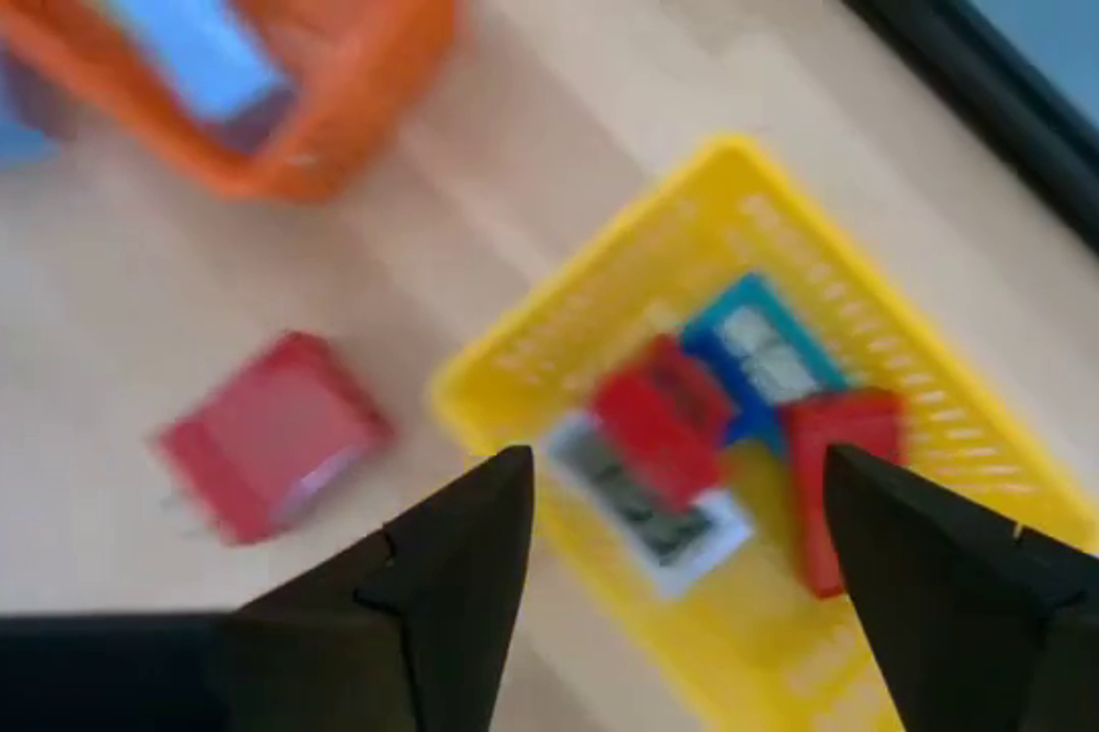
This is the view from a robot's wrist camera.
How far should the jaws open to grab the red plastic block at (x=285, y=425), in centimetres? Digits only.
5.7
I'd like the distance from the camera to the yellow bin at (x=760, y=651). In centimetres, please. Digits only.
22.2
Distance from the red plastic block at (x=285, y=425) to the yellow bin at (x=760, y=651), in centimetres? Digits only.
17.1
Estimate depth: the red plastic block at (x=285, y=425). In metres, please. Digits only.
0.207
